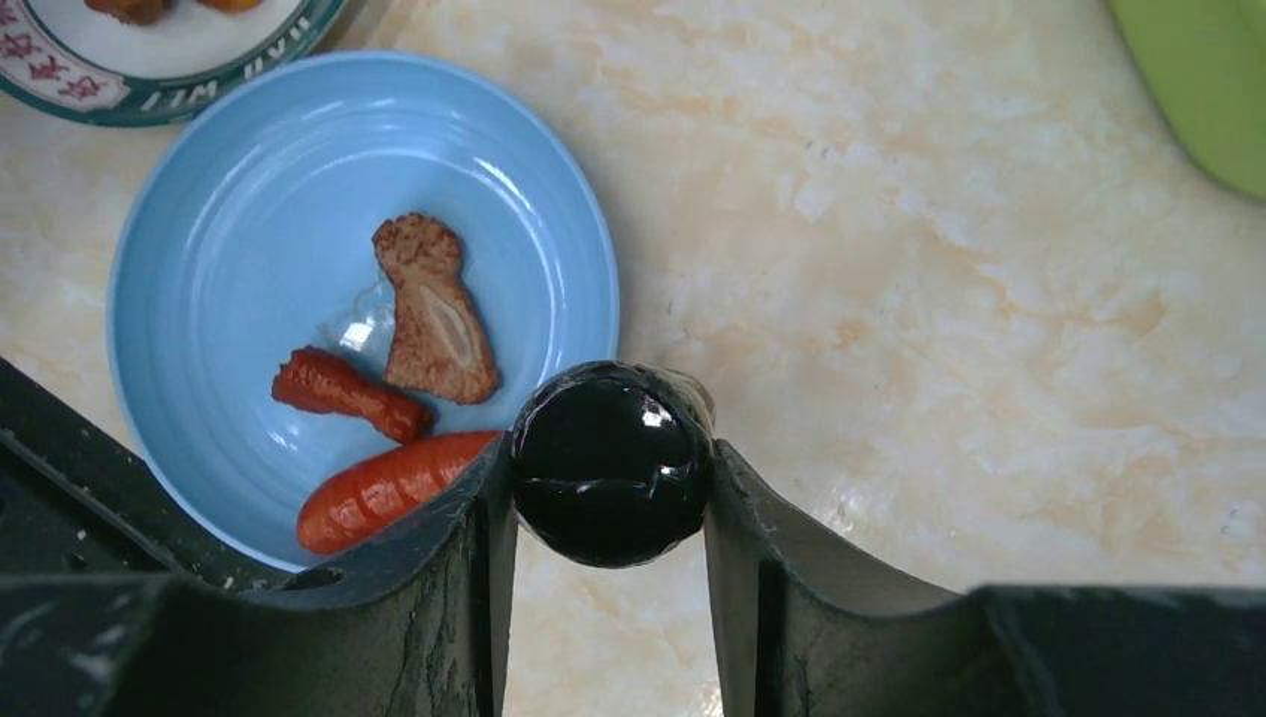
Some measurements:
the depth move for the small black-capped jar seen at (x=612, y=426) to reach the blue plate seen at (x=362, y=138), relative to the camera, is farther
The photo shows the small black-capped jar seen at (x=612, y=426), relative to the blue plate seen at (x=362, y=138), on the right.
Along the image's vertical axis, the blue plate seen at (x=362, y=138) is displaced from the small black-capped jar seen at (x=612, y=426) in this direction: up.
